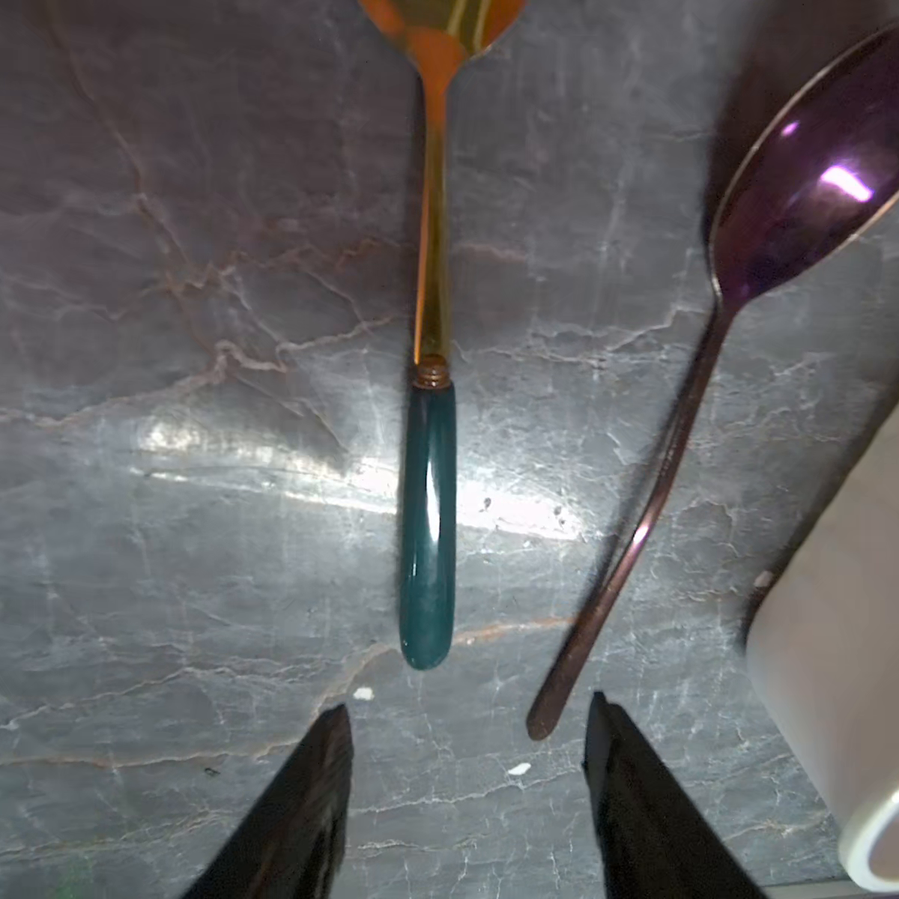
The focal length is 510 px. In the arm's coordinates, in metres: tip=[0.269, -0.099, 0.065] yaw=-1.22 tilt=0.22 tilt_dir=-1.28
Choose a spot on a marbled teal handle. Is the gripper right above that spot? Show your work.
Marbled teal handle: at (429, 454)
Going straight down, the gripper lands at: (436, 567)
Offset right in the picture ≈ 0.000 m
Offset up in the picture ≈ 0.032 m
Picture right, in the arm's axes = (cos(yaw), sin(yaw)) = (cos(-1.22), sin(-1.22)) = (0.344, -0.939)
Picture up, in the arm's axes = (-sin(yaw), cos(yaw)) = (0.939, 0.344)
Move = offset right · picture right + offset up · picture up = 0.000 · (0.344, -0.939) + 0.032 · (0.939, 0.344) = (0.030, 0.011) m
New position = tip + move = (0.269, -0.099) + (0.030, 0.011) = (0.299, -0.088) m
Distance to move = √(0.030² + 0.011²) = 0.032 m
Lined up (within 0.02 m)? 0.032 ≥ 0.02, so no
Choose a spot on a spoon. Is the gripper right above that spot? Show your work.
Spoon: at (829, 166)
Going straight down, the gripper lands at: (436, 567)
Offset right in the picture ≈ 0.081 m
Offset up in the picture ≈ 0.088 m
Picture right, in the arm's axes = (cos(yaw), sin(yaw)) = (cos(-1.22), sin(-1.22)) = (0.344, -0.939)
Picture up, in the arm's axes = (-sin(yaw), cos(yaw)) = (0.939, 0.344)
Move = offset right · picture right + offset up · picture up = 0.081 · (0.344, -0.939) + 0.088 · (0.939, 0.344) = (0.110, -0.046) m
New position = tip + move = (0.269, -0.099) + (0.110, -0.046) = (0.379, -0.145) m
Distance to move = √(0.110² + (-0.046)²) = 0.119 m
Lined up (within 0.02 m)? 0.119 ≥ 0.02, so no
